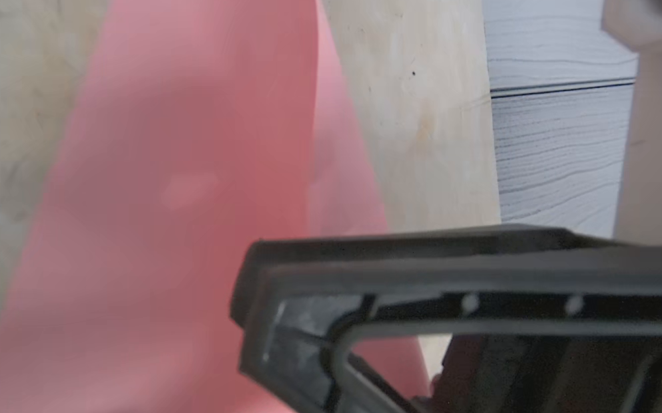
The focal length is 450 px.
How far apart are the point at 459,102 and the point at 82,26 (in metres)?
0.36

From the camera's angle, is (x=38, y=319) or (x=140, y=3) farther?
(x=140, y=3)

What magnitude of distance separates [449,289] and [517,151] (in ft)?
1.83

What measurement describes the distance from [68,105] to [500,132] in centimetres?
55.3

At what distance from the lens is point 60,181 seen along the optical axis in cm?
9.0

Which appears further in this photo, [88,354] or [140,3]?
[140,3]

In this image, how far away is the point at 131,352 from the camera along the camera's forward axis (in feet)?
0.33

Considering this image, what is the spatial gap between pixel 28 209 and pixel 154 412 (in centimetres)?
5.4

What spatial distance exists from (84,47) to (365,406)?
9.1cm

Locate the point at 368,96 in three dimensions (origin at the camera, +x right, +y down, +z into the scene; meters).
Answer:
(0.018, -0.051, 0.240)

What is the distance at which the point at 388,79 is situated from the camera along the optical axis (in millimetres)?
269

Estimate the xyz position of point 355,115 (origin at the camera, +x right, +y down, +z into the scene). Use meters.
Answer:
(0.011, -0.040, 0.226)

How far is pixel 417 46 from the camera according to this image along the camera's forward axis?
12.59 inches

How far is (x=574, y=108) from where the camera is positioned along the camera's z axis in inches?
21.69

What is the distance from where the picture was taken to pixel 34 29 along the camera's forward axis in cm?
8.9

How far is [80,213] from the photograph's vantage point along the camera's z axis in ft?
0.30

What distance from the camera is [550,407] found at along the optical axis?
8.1cm

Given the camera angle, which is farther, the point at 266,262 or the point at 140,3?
the point at 140,3

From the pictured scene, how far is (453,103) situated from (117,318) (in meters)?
0.35

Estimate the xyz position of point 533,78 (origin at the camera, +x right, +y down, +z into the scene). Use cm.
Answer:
(22.9, -13.3, 55.9)

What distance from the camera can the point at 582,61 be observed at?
541 mm
